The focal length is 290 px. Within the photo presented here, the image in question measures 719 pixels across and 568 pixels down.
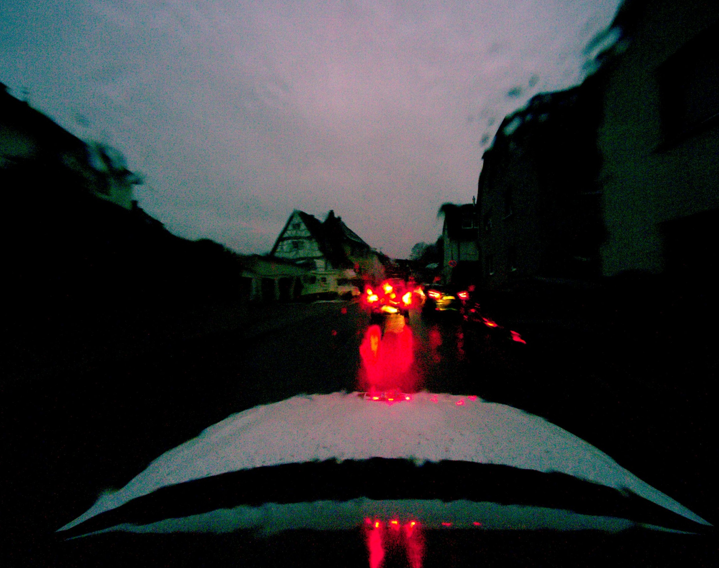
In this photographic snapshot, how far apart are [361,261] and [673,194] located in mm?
43290

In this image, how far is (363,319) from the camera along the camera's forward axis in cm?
1189

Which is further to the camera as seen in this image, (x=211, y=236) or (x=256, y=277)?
(x=256, y=277)

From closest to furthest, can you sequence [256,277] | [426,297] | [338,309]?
[426,297] < [338,309] < [256,277]

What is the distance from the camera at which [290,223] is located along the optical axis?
37.3m

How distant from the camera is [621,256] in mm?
5791

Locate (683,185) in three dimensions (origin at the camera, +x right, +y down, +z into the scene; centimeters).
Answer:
(533, -159, 447)

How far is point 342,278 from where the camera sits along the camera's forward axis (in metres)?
29.5

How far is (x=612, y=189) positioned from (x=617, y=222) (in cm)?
72

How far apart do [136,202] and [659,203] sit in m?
9.83

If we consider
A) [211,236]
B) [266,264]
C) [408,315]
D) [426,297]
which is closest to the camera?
[211,236]

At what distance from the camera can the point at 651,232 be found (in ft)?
16.7

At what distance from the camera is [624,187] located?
568 centimetres

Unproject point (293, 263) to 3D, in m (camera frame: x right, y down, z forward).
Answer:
(-6.77, -2.03, 30.21)

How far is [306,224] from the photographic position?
36.5 meters

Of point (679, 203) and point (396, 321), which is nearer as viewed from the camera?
point (679, 203)

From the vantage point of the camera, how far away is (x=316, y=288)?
99.0 feet

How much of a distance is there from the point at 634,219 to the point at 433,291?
320 inches

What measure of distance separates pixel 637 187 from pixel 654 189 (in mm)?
396

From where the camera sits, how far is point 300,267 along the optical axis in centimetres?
3191

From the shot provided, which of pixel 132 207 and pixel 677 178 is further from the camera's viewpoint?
pixel 132 207

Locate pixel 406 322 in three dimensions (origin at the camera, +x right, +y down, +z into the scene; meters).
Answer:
(1.90, 1.54, 11.57)

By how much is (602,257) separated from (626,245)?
0.68 metres
